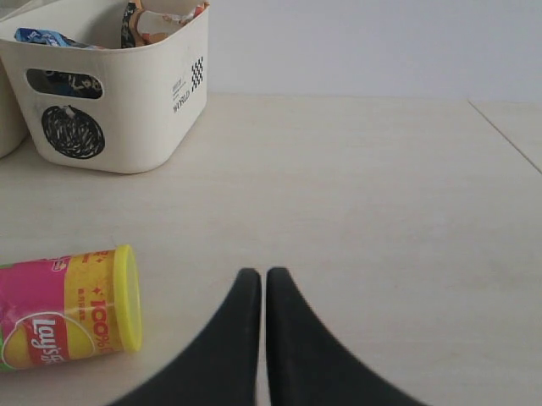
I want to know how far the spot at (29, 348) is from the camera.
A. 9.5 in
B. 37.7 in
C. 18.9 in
A.
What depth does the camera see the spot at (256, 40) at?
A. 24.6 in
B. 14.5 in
A.
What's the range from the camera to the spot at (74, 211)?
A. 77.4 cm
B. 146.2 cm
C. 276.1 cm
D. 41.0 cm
D.
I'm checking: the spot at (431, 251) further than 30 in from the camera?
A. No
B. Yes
A.
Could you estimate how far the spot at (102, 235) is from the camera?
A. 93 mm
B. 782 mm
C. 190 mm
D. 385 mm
D.
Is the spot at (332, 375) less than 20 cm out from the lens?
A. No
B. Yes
B.
